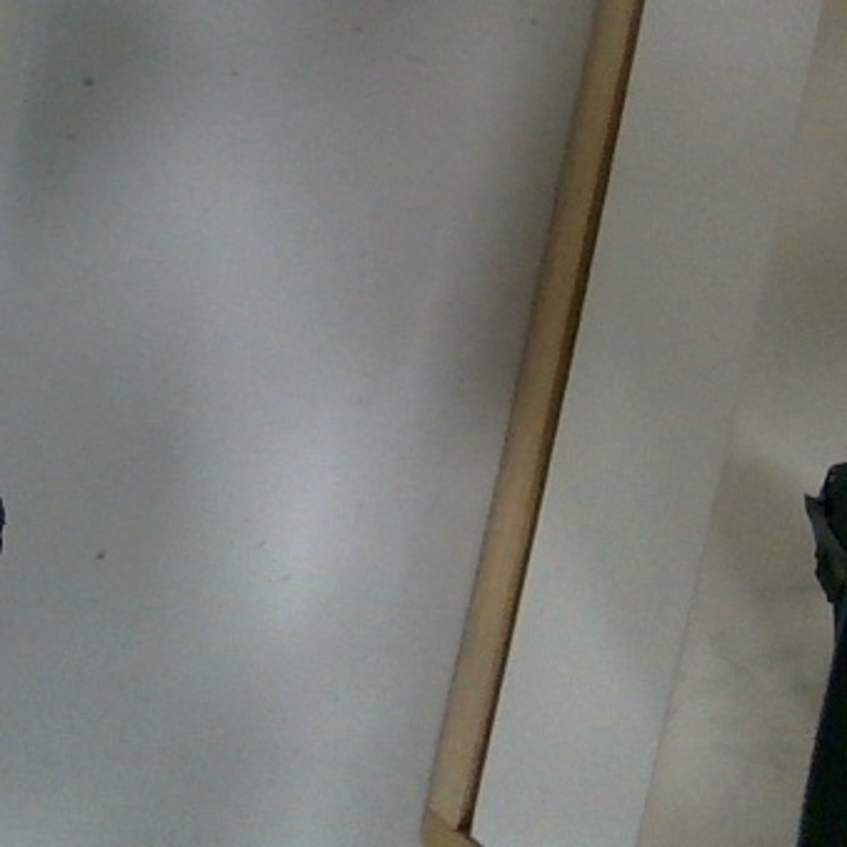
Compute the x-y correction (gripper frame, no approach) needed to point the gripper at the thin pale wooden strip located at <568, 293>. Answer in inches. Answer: 2.8 in to the right / 2.8 in down.
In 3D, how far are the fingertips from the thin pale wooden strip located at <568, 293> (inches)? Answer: 7.3 in.
